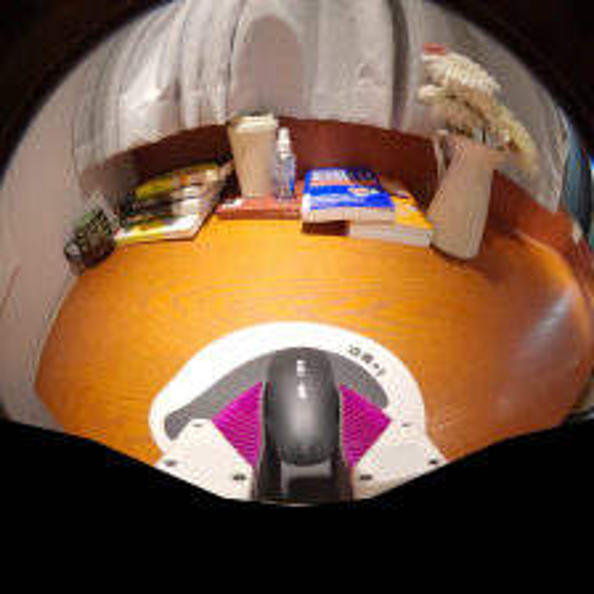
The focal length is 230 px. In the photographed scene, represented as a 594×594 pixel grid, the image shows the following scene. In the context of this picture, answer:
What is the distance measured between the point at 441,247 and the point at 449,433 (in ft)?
0.994

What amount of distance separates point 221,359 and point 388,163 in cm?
51.7

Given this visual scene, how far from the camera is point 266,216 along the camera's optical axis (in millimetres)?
396

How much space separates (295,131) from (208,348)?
45.2 cm

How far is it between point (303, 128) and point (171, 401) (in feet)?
1.721

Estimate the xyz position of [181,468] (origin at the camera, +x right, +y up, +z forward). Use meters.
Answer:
(-0.043, -0.064, 0.059)

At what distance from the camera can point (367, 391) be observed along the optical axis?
197mm

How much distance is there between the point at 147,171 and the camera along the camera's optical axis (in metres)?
0.457

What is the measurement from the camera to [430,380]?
20.2 centimetres

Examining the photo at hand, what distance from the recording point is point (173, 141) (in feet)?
1.341

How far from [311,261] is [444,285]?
20.2cm

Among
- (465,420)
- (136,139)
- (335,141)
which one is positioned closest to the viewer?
(465,420)

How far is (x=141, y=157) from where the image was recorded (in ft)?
1.395

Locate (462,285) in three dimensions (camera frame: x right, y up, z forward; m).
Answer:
(0.259, 0.018, 0.296)

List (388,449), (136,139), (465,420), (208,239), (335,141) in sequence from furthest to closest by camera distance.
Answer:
(335,141) → (208,239) → (136,139) → (465,420) → (388,449)

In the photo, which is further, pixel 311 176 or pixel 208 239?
pixel 311 176

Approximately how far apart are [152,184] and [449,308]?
57.2 centimetres

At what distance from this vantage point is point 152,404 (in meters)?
0.183

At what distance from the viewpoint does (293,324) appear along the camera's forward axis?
0.820ft

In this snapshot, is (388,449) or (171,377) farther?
(171,377)

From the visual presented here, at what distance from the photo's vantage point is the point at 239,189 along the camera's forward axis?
1.453 feet

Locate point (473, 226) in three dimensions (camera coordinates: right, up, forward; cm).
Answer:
(29.6, 11.7, 29.1)

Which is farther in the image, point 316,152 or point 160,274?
point 316,152
